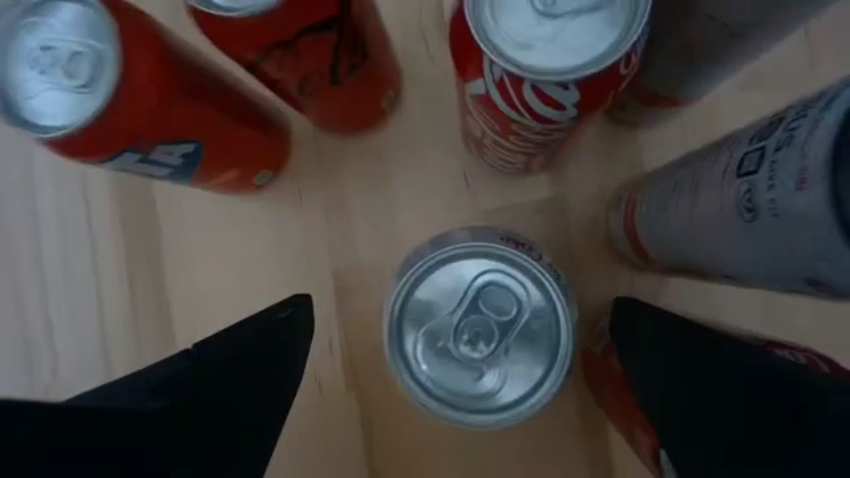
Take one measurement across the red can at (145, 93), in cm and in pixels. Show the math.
Real size ≈ 5.8 cm
Opposite edges: (128, 172), (160, 25)
Apparent size = √((160 − 128)² + (172 − 25)²) = 150 px
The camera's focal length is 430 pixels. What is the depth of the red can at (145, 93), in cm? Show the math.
Depth = focal length × real size ÷ apparent size = 430 × 5.8 ÷ 150 = 16.6 cm
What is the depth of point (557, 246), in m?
0.239
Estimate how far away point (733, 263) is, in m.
0.129
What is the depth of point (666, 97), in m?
0.194
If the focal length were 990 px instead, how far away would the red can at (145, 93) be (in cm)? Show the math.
Depth = focal length × real size ÷ apparent size = 990 × 5.8 ÷ 150 = 38.3 cm
